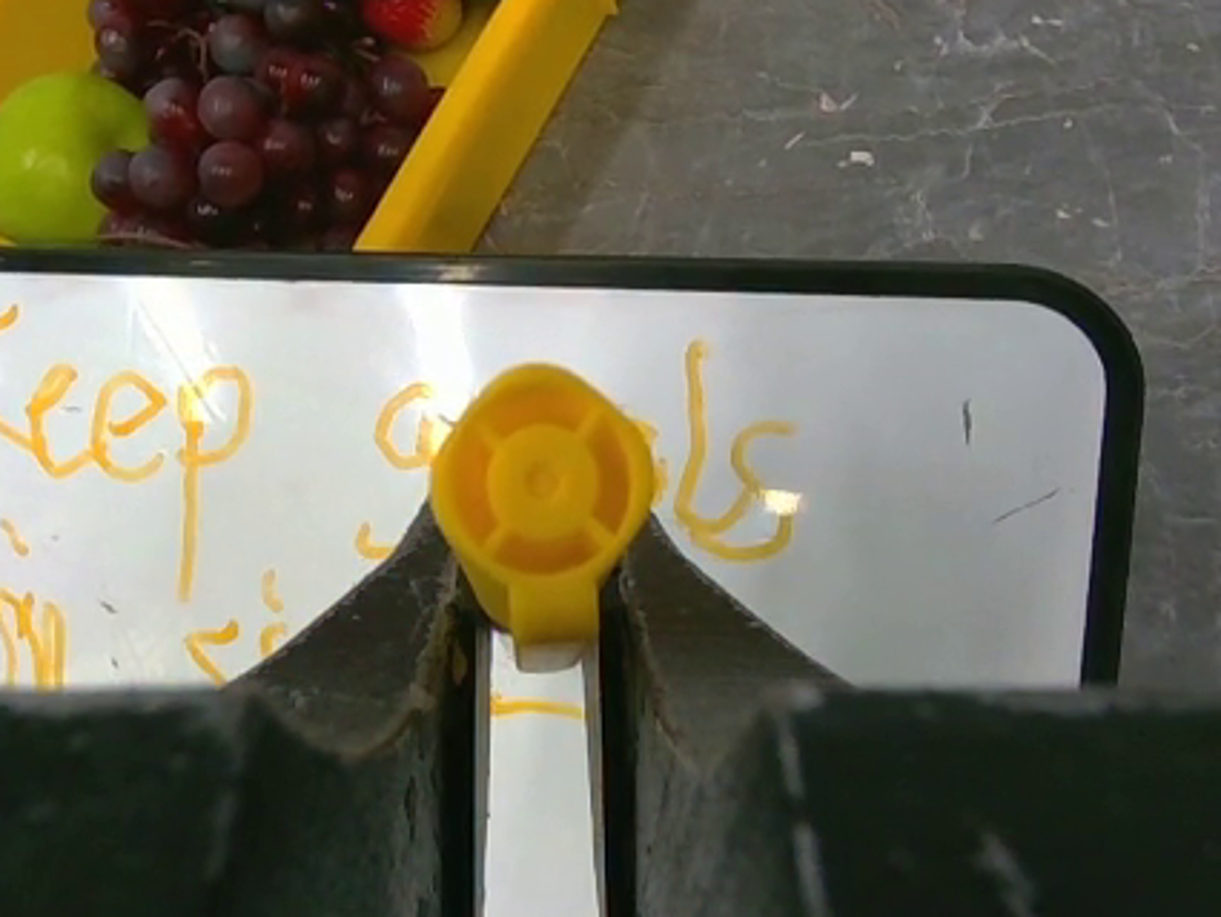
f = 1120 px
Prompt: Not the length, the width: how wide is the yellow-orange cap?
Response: 0.016 meters

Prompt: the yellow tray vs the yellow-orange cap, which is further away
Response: The yellow tray

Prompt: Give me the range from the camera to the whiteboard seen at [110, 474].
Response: 0.245 meters

